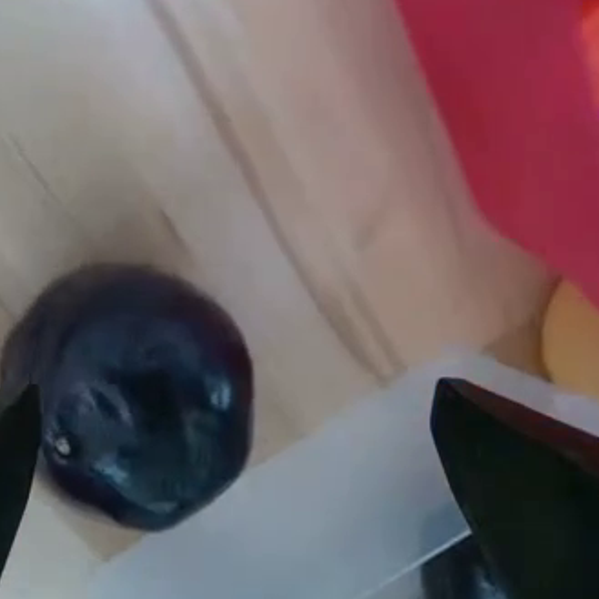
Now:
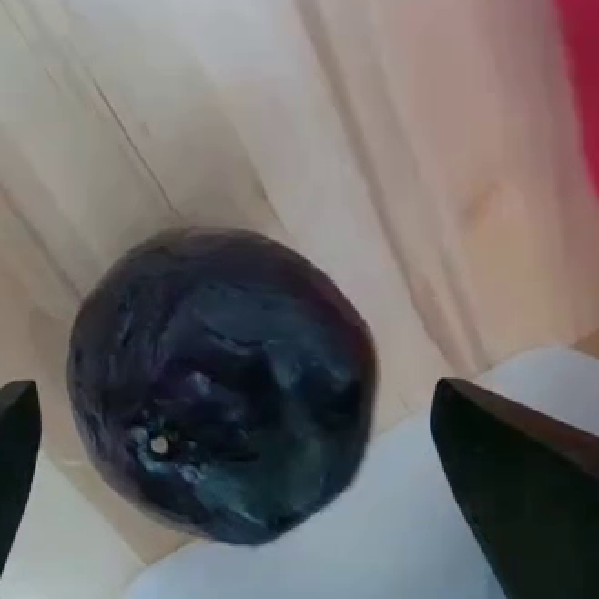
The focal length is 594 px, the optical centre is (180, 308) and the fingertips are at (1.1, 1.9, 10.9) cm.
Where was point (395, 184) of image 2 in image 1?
[288, 209]
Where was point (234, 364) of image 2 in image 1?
[125, 380]
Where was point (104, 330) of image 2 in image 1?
[22, 351]
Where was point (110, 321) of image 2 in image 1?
[26, 344]
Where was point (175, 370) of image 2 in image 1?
[77, 385]
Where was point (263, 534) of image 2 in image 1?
[162, 521]
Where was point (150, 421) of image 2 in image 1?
[55, 427]
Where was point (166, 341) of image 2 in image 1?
[69, 361]
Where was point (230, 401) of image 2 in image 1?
[122, 410]
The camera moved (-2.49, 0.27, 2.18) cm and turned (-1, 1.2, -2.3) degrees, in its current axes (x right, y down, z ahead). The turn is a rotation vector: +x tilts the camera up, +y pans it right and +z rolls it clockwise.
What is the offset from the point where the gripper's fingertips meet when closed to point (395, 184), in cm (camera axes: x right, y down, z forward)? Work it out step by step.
Match in image 1: (288, 209)
Lens distortion: small
Without the rotation = (288, 209) rotated by (1, -1.2, 2.3) degrees = (280, 203)
Parallax in x = 280 - 395 = -115 px
Pixels from centre = 280 - 180 = 100 px
Depth = (focal length × move right - pixels from centre × move ahead) / parallax = (594 × (-2.49) - 100 × 2.18) / (-115) = (-1479.06 - 218) / (-115) = -1697.06 / (-115) = 14.8 cm
Right of the camera = (x - centre x) × depth / focal length = (395 - 180) × 14.8 / 594 = 5.4 cm
Down from the camera = (y - centre y) × depth / focal length = (184 - 308) × 14.8 / 594 = -3.1 cm
From the fingertips = (right, down, depth) - fingertips = (5.4, -3.1, 14.8) - (1.1, 1.9, 10.9) = (4.3, -5.0, 3.9) cm
Between the fingers? no
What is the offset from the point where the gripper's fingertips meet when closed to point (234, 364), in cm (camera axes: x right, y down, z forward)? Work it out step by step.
Match in image 1: (125, 380)
Lens distortion: small
Without the rotation = (125, 380) rotated by (1, -1.2, 2.3) degrees = (110, 367)
Parallax in x = 110 - 234 = -124 px
Pixels from centre = 110 - 180 = -70 px
Depth = (focal length × move right - pixels from centre × move ahead) / parallax = (594 × (-2.49) - (-70) × 2.18) / (-124) = (-1479.06 - (-152.6)) / (-124) = -1326.46 / (-124) = 10.7 cm
Right of the camera = (x - centre x) × depth / focal length = (234 - 180) × 10.7 / 594 = 1.0 cm
Down from the camera = (y - centre y) × depth / focal length = (364 - 308) × 10.7 / 594 = 1.0 cm
From the fingertips = (right, down, depth) - fingertips = (1.0, 1.0, 10.7) - (1.1, 1.9, 10.9) = (-0.1, -0.9, -0.2) cm
Between the fingers? yes
